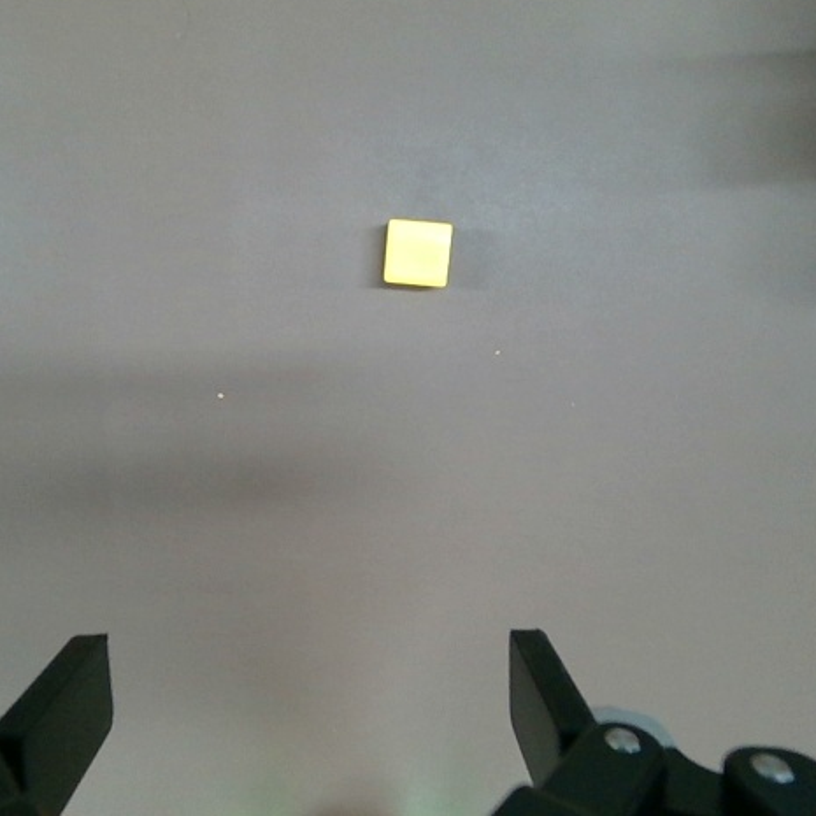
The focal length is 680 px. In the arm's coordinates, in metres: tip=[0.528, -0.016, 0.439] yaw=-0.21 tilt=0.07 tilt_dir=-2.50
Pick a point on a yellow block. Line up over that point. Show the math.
Yellow block: at (418, 244)
Spot straight below the gripper: (360, 381)
Error right in the image ≈ 0.049 m
Error up in the image ≈ 0.115 m
Image right, in the arm's axes = (cos(yaw), sin(yaw)) = (cos(-0.21), sin(-0.21)) = (0.978, -0.208)
Image up, in the arm's axes = (-sin(yaw), cos(yaw)) = (0.208, 0.978)
Move = error right × image right + error up × image up = 0.049 × (0.978, -0.208) + 0.115 × (0.208, 0.978) = (0.072, 0.102) m
Target = tip + move = (0.528, -0.016) + (0.072, 0.102) = (0.600, 0.086) m
Distance to move = √(0.072² + 0.102²) = 0.125 m
Lined up already (within 0.02 m)? 0.125 ≥ 0.02, so no
